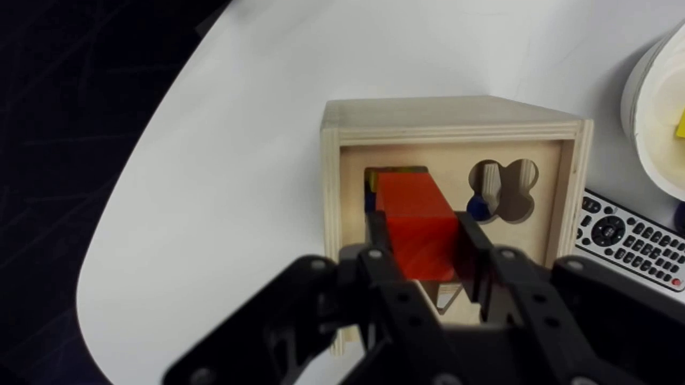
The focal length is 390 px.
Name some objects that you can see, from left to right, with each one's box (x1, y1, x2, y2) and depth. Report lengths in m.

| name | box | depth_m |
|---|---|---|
| wooden shape sorter box | [321, 96, 593, 324] | 0.197 |
| remote control | [575, 189, 685, 292] | 0.353 |
| white bowl | [621, 21, 685, 201] | 0.334 |

